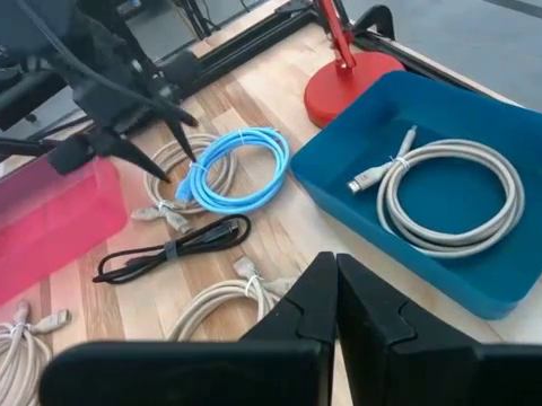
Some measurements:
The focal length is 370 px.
From the camera, the surface at (188, 312) is more distant than the surface at (348, 273) by 0.313 metres.
From the camera, the surface at (208, 53) is more distant than the surface at (120, 214) by 0.207 metres.
From the camera, the surface at (290, 177) is more distant than the surface at (279, 297) by 0.114 metres.
